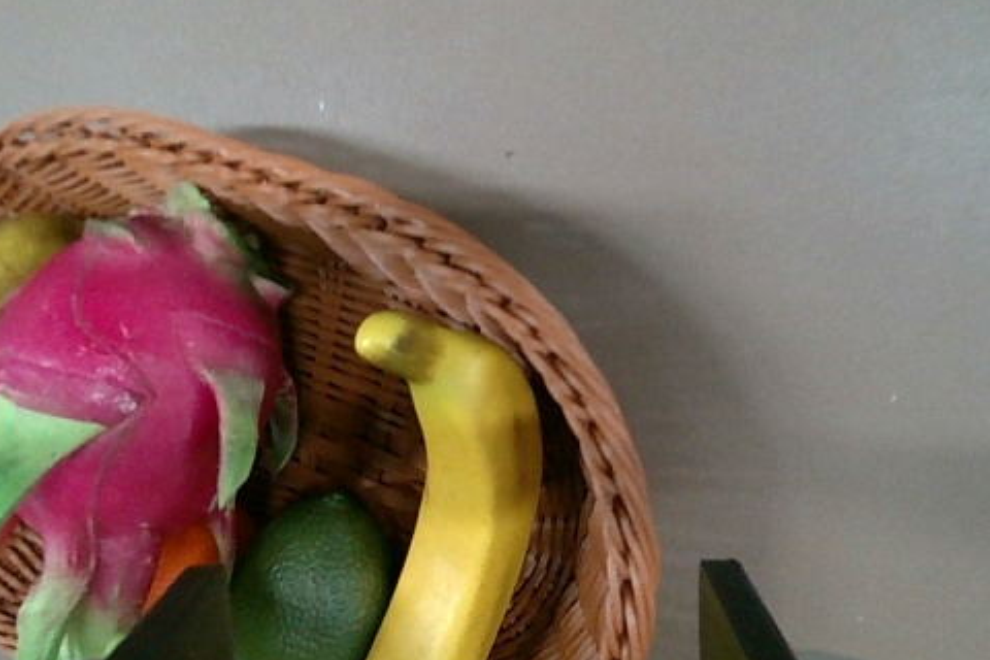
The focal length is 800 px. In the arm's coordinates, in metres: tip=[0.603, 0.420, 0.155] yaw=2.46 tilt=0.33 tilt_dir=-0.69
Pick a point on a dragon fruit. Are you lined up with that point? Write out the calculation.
Dragon fruit: pixel (114, 392)
Spot straight below the gripper: (574, 452)
Offset right in the image ≈ -0.143 m
Offset up in the image ≈ 0.018 m
Image right, in the arm's axes = (cos(yaw), sin(yaw)) = (cos(2.46), sin(2.46)) = (-0.777, 0.630)
Image up, in the arm's axes = (-sin(yaw), cos(yaw)) = (-0.630, -0.777)
Move = offset right × image right + offset up × image up = -0.143 × (-0.777, 0.630) + 0.018 × (-0.630, -0.777) = (0.100, -0.104) m
New position = tip + move = (0.603, 0.420) + (0.100, -0.104) = (0.703, 0.316) m
Distance to move = √(0.100² + (-0.104)²) = 0.144 m
Lined up (within 0.02 m)? 0.144 ≥ 0.02, so no
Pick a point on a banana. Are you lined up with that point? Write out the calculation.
Banana: pixel (440, 553)
Spot straight below the gripper: (574, 452)
Offset right in the image ≈ -0.051 m
Offset up in the image ≈ -0.044 m
Image right, in the arm's axes = (cos(yaw), sin(yaw)) = (cos(2.46), sin(2.46)) = (-0.777, 0.630)
Image up, in the arm's axes = (-sin(yaw), cos(yaw)) = (-0.630, -0.777)
Move = offset right × image right + offset up × image up = -0.051 × (-0.777, 0.630) + (-0.044) × (-0.630, -0.777) = (0.067, 0.002) m
New position = tip + move = (0.603, 0.420) + (0.067, 0.002) = (0.670, 0.422) m
Distance to move = √(0.067² + 0.002²) = 0.067 m
Lined up (within 0.02 m)? 0.067 ≥ 0.02, so no
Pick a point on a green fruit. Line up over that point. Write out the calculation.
Green fruit: pixel (314, 601)
Spot straight below the gripper: (574, 452)
Offset right in the image ≈ -0.096 m
Offset up in the image ≈ -0.064 m
Image right, in the arm's axes = (cos(yaw), sin(yaw)) = (cos(2.46), sin(2.46)) = (-0.777, 0.630)
Image up, in the arm's axes = (-sin(yaw), cos(yaw)) = (-0.630, -0.777)
Move = offset right × image right + offset up × image up = -0.096 × (-0.777, 0.630) + (-0.064) × (-0.630, -0.777) = (0.115, -0.011) m
New position = tip + move = (0.603, 0.420) + (0.115, -0.011) = (0.718, 0.409) m
Distance to move = √(0.115² + (-0.011)²) = 0.116 m
Already lined up (within 0.02 m)? 0.116 ≥ 0.02, so no
